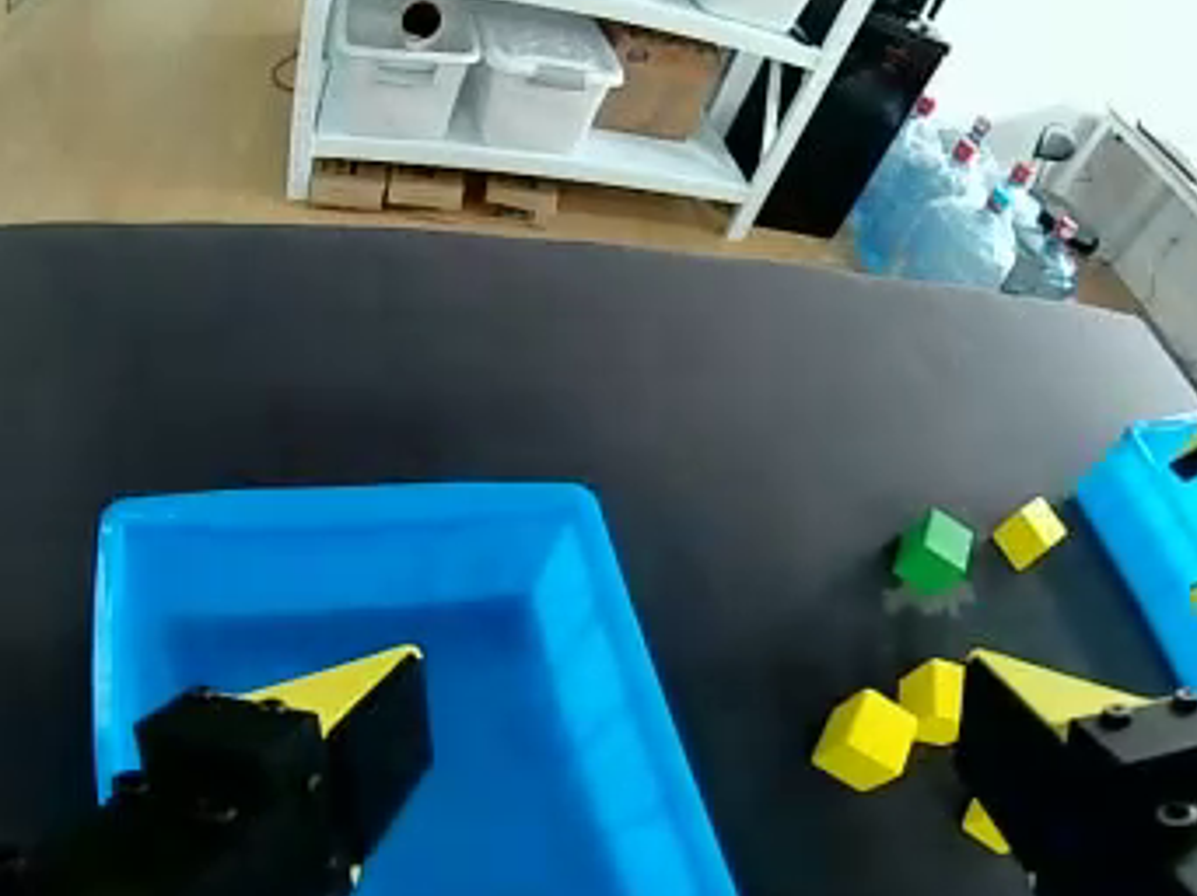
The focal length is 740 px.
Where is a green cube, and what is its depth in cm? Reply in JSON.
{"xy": [932, 551], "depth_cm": 36.3}
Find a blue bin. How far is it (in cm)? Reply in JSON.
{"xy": [1174, 533], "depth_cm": 41.7}
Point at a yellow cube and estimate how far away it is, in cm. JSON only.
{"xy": [862, 747], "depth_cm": 27.0}
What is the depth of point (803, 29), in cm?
158.7
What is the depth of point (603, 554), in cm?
24.1
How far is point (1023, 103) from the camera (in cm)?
257.6
